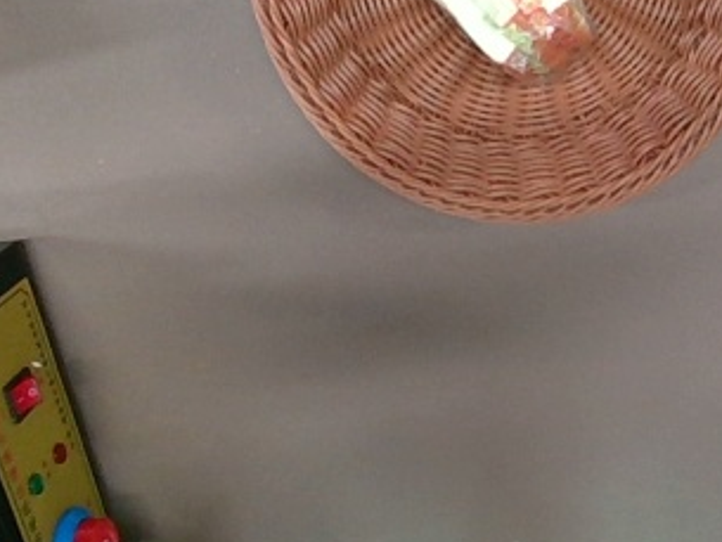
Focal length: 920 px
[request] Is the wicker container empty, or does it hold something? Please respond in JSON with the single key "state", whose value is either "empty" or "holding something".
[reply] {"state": "holding something"}
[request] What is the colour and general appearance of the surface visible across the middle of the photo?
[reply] The surface is plain and grey, with soft shadows across it.
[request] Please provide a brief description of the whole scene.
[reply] A round, reddish-brown wicker basket containing a shiny, multicoloured item sits at the upper right on a plain grey surface. At the lower left, part of a device with a gold-coloured panel is visible, bearing a red switch, small red and green round parts, and a red and blue knob or button. Both the basket and the device are cut off by the edges of the photo.
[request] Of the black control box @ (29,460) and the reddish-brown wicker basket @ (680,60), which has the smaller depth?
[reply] The reddish-brown wicker basket is the nearer one.
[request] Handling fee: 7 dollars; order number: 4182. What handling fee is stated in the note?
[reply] The stated handling fee is 7 dollars.
